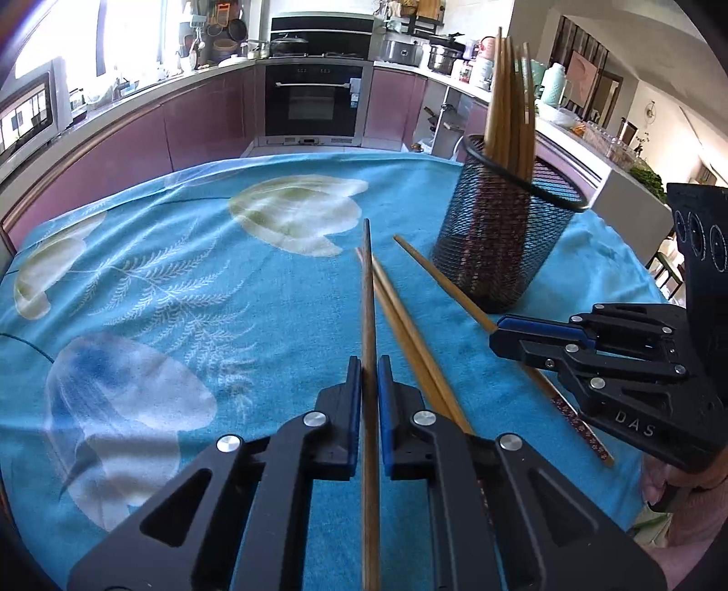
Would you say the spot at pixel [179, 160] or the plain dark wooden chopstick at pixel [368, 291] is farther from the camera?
spot at pixel [179, 160]
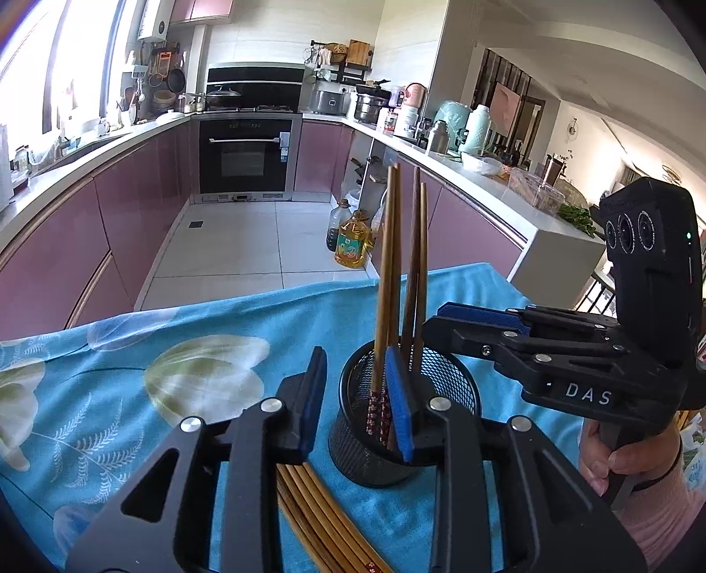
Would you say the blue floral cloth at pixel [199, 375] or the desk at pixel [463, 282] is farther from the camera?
desk
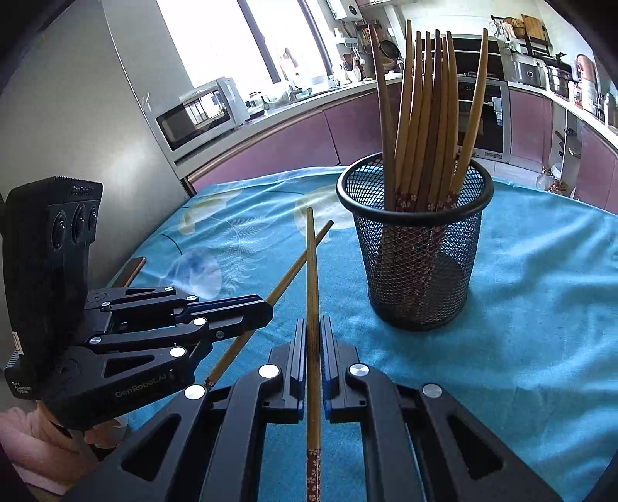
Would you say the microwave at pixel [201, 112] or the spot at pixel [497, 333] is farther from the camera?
microwave at pixel [201, 112]
